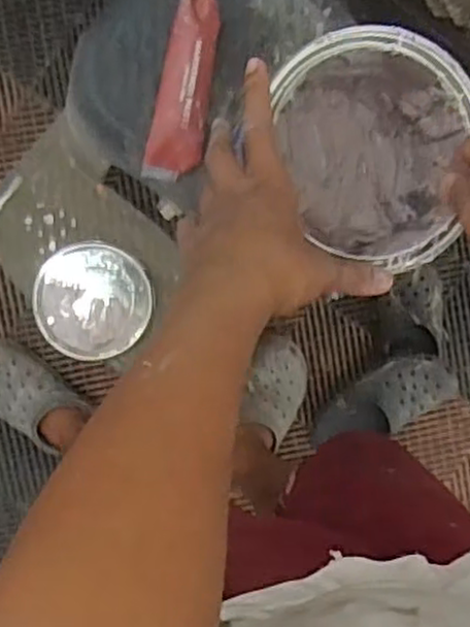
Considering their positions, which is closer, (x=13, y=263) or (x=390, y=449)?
(x=390, y=449)

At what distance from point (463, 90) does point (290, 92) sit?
0.389 ft

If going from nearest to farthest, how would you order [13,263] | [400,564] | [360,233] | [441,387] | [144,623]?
[144,623], [400,564], [360,233], [13,263], [441,387]

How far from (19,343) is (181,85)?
680mm

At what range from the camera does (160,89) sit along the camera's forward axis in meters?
0.666

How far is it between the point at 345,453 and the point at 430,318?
0.476 meters

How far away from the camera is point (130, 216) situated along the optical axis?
97.4cm

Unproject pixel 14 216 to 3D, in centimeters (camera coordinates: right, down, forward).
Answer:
(-28.2, -12.5, 95.2)

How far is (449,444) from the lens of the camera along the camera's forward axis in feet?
4.439

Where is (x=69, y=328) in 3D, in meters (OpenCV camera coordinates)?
(-0.219, 0.020, 0.981)

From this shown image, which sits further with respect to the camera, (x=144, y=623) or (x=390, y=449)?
(x=390, y=449)

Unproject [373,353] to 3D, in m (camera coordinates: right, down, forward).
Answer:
(0.236, 0.068, 1.264)

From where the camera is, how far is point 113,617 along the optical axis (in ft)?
0.810

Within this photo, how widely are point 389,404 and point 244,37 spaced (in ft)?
2.394

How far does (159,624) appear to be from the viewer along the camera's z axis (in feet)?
0.833

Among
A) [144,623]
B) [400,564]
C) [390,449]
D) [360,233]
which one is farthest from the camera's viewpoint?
[390,449]

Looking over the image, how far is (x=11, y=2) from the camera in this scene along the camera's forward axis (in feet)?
3.978

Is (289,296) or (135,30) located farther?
(135,30)

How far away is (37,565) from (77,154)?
2.498 ft

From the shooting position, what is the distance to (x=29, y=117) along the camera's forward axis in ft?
4.076

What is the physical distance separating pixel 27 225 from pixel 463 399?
0.833m

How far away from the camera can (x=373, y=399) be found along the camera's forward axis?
49.11 inches

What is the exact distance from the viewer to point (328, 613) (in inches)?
15.65
